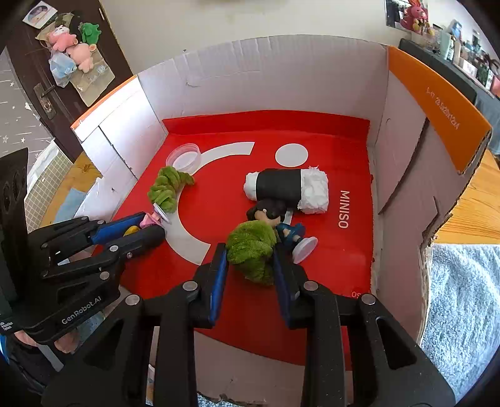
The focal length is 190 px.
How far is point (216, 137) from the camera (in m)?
0.206
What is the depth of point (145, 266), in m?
0.132
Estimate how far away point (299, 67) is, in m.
0.128
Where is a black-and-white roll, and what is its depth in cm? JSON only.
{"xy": [302, 190], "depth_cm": 12.4}
